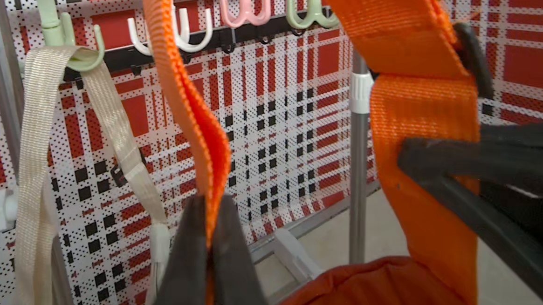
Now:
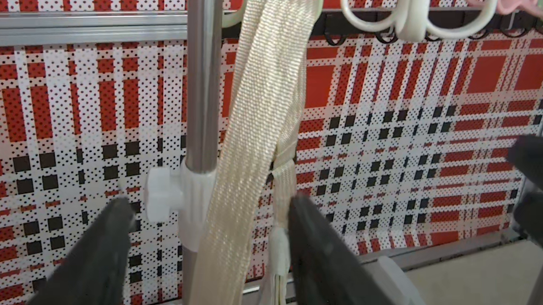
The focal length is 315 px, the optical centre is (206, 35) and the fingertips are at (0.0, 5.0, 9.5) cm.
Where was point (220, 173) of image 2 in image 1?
[21, 178]
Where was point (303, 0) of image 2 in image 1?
[63, 50]
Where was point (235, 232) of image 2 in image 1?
[35, 215]
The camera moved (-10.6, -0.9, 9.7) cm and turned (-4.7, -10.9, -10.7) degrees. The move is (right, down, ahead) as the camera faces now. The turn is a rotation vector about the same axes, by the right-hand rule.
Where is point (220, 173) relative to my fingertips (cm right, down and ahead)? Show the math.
Match in image 1: (21, 178)
Lens distortion: small
Without the rotation = (21, 178) rotated by (4.7, 10.9, 10.7) degrees = (80, 110)
Disparity in x = 80 - 220 = -140 px
Pixels from centre = 80 - 206 = -126 px
Depth = (focal length * move right - pixels from centre * move ahead) / disparity = (315 * (-10.6) - (-126) * 9.7) / (-140) = (-3339 - (-1222.2)) / (-140) = -2116.8 / (-140) = 15.1 cm
Right of the camera ≈ 0.7 cm
Down from the camera ≈ 6.2 cm
From the fingertips = (right, down, depth) - fingertips = (0.7, 6.2, 15.1) - (0.0, 5.0, 9.5) = (0.7, 1.2, 5.6) cm
Between the fingers? no
